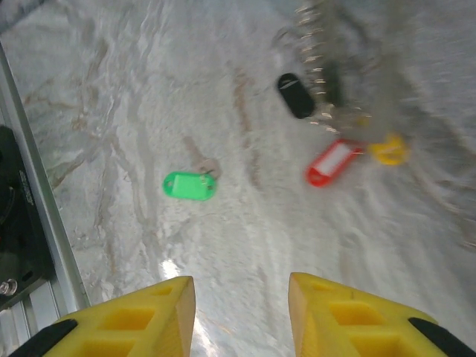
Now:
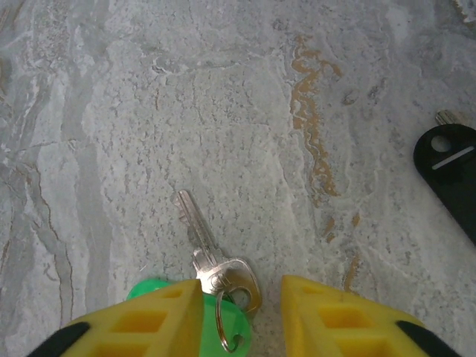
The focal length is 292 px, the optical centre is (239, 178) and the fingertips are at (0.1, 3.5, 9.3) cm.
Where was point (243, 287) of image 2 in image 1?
[213, 169]
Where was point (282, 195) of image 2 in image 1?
[228, 133]
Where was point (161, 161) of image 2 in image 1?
[176, 126]
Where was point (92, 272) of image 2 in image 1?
[146, 175]
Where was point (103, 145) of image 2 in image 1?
[148, 122]
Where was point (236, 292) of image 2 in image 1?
[210, 171]
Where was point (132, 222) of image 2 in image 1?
[164, 152]
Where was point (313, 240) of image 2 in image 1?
[240, 149]
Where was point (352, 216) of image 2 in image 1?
[256, 138]
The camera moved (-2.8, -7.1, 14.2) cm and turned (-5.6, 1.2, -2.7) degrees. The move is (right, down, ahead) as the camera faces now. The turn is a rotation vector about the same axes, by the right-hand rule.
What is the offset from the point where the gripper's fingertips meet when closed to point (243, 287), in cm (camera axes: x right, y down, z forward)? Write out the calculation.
In image 1: (213, 169)
Lens distortion: small
With the camera's turn undone = (213, 169) rotated by (5.6, -1.2, 2.7) degrees = (208, 139)
Shift in y = 139 − 287 = -148 px
Pixels from centre = 139 − 178 = -39 px
Depth = (focal length × move down − pixels from centre × move ahead) ÷ shift = (292 × (-7.1) − (-39) × 14.2) ÷ (-148) = (-2073.2 − (-553.8)) ÷ (-148) = -1519.4 ÷ (-148) = 10.3 cm
Right of the camera = (x − centre x) × depth ÷ focal length = (243 − 239) × 10.3 ÷ 292 = 0.1 cm
Down from the camera = (y − centre y) × depth ÷ focal length = (287 − 178) × 10.3 ÷ 292 = 3.8 cm
Offset = (right, down, depth) − fingertips = (0.1, 3.8, 10.3) − (0.1, 3.5, 9.3) = (0.0, 0.3, 1.0) cm
Between the fingers? maybe
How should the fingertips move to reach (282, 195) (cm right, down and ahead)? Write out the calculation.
In image 1: (228, 133)
Lens distortion: small
With the camera's turn undone = (228, 133) rotated by (5.6, -1.2, 2.7) degrees = (224, 103)
Shift in y = 103 − 195 = -92 px
Pixels from centre = 103 − 178 = -75 px
Depth = (focal length × move down − pixels from centre × move ahead) ÷ shift = (292 × (-7.1) − (-75) × 14.2) ÷ (-92) = (-2073.2 − (-1065)) ÷ (-92) = -1008.2 ÷ (-92) = 11.0 cm
Right of the camera = (x − centre x) × depth ÷ focal length = (282 − 239) × 11.0 ÷ 292 = 1.6 cm
Down from the camera = (y − centre y) × depth ÷ focal length = (195 − 178) × 11.0 ÷ 292 = 0.6 cm
Offset = (right, down, depth) − fingertips = (1.6, 0.6, 11.0) − (0.1, 3.5, 9.3) = (1.5, -2.9, 1.7) cm
Between the fingers? no
